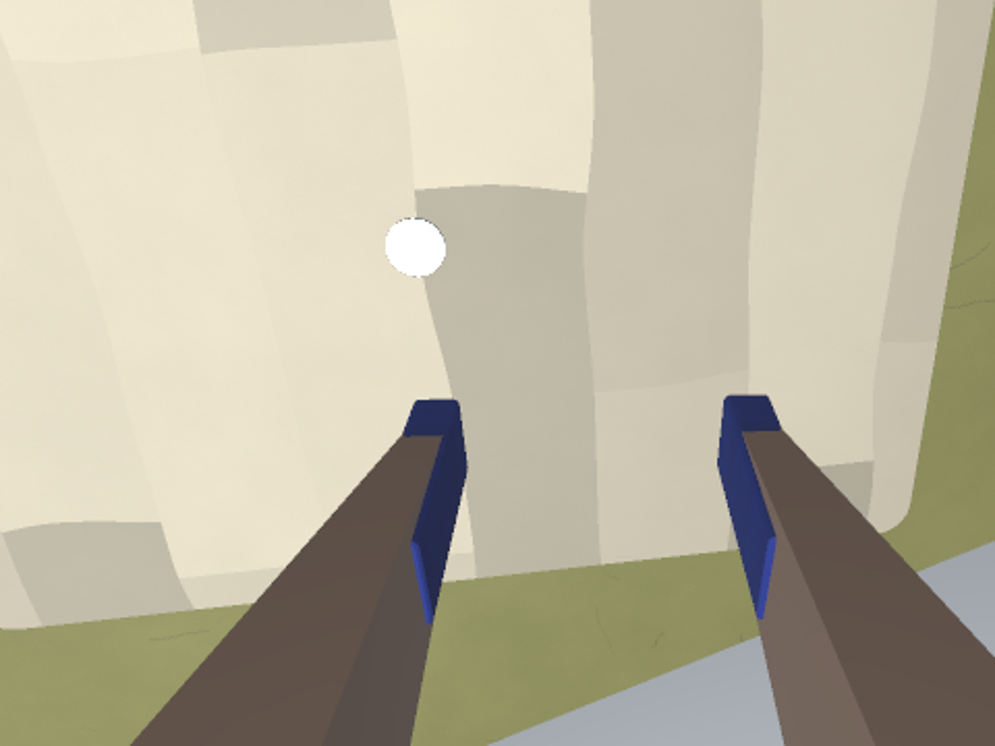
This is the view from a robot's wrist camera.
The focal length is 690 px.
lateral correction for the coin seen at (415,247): left
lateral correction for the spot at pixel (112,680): left
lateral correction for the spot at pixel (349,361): left
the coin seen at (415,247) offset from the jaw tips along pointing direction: 9.9 centimeters
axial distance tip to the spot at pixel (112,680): 6.2 centimeters
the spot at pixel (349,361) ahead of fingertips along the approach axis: 9.3 centimeters
